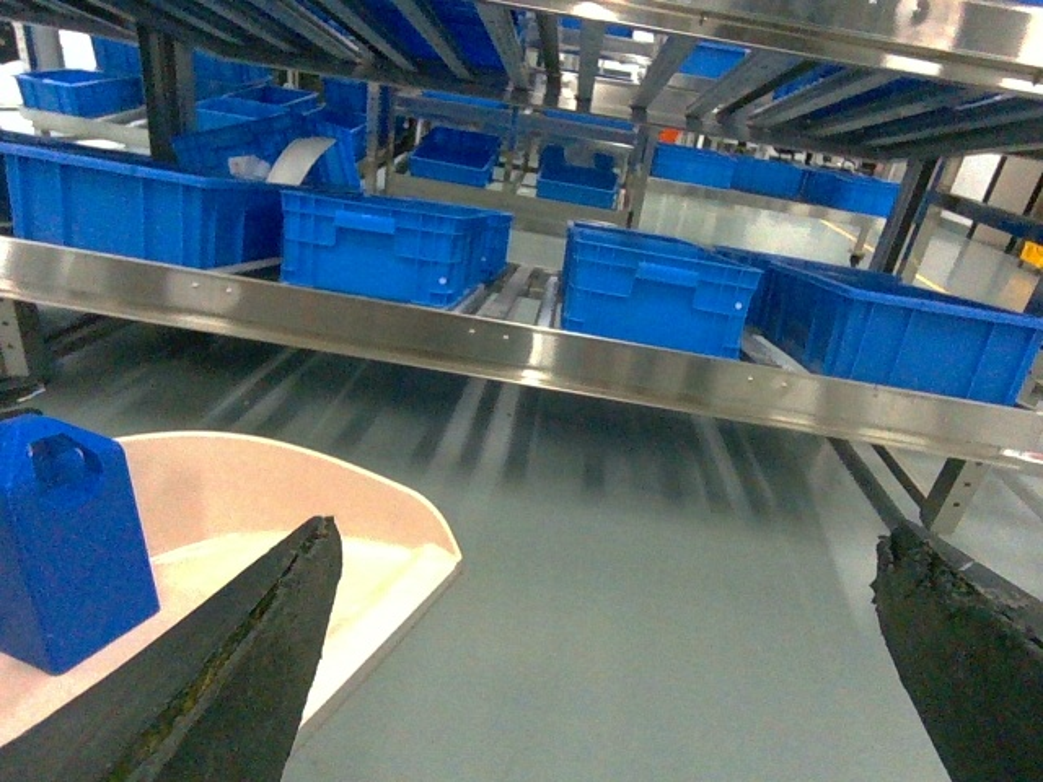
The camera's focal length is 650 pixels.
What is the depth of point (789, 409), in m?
1.048
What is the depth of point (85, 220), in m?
1.077
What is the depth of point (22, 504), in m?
0.219
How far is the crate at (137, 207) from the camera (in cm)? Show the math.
True span ~ 15.9 cm
Edge pixels: (129, 255), (145, 163)
Span in pixels = sqrt((145 - 129)**2 + (255 - 163)**2) = 93 px
Distance from the camera = focal length * true span / span in pixels = 650 * 15.9 / 93 = 111.1 cm
